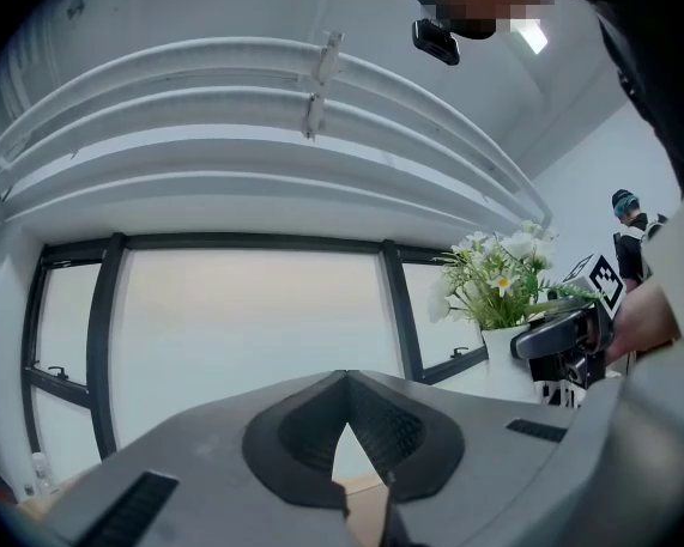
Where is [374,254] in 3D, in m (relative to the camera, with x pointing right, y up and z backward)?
(0.210, 0.126, -1.166)

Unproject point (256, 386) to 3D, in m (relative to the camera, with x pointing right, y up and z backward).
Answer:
(-0.371, -0.487, -0.663)

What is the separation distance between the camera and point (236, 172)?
70.1 centimetres

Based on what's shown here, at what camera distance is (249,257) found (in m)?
0.886

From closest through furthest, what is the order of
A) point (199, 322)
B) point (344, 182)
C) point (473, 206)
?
point (199, 322) < point (344, 182) < point (473, 206)

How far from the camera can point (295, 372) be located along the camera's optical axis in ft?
2.444

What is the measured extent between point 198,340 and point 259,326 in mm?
291

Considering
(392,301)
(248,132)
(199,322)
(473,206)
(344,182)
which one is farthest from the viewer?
(473,206)

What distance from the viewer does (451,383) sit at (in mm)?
952

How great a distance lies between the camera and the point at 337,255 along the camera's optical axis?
42.26 inches

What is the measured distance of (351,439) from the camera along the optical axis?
65.9 centimetres

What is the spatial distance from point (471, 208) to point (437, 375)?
49.06 inches

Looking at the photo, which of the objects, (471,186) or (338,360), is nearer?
(338,360)

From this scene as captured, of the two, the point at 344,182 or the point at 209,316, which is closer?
the point at 209,316

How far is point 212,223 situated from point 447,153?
122.9 centimetres

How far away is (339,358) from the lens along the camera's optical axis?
2.757 feet

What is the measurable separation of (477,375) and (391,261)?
1103mm

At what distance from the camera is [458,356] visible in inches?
41.53

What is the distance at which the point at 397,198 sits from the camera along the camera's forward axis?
1.008 metres

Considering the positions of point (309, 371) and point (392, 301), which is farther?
point (392, 301)

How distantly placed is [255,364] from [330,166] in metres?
1.006

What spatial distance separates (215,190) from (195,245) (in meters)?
0.356

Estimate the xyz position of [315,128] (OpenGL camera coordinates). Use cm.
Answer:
(-10.5, 58.5, -62.1)
